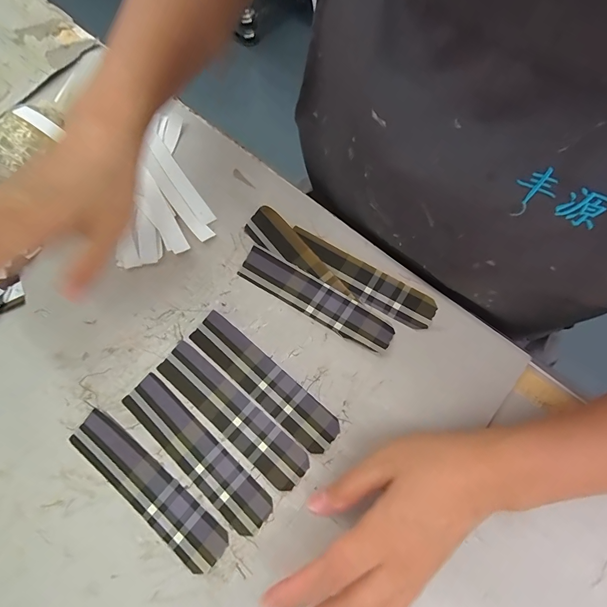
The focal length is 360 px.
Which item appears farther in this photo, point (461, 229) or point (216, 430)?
point (216, 430)

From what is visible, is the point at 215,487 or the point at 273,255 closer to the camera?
the point at 215,487

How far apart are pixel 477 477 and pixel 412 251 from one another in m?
0.154

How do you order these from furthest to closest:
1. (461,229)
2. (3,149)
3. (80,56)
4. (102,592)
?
1. (80,56)
2. (3,149)
3. (102,592)
4. (461,229)

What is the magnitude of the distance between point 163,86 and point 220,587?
0.357 m

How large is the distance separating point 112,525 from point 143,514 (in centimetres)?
2.2

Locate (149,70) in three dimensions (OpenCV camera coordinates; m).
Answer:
(-0.108, -0.165, 0.254)

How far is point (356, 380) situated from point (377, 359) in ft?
0.078

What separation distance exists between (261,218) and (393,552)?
0.263 metres

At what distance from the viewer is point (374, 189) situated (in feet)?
0.845

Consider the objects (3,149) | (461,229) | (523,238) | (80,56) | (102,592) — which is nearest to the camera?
(523,238)

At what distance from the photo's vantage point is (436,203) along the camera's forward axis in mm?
213

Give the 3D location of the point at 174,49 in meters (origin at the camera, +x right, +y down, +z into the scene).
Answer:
(-0.095, -0.188, 0.265)

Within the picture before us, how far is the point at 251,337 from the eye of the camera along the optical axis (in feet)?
0.985

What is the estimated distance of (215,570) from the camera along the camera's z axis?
0.817 feet

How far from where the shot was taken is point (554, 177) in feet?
0.526

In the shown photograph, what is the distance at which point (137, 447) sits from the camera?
27.8cm

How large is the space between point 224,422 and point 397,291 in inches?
6.91

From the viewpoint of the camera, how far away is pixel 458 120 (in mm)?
182

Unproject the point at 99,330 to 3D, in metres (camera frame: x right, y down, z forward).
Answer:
(-0.172, 0.022, 0.310)

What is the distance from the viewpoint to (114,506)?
266mm

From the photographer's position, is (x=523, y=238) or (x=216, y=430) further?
(x=216, y=430)

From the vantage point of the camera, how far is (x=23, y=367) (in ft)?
0.994
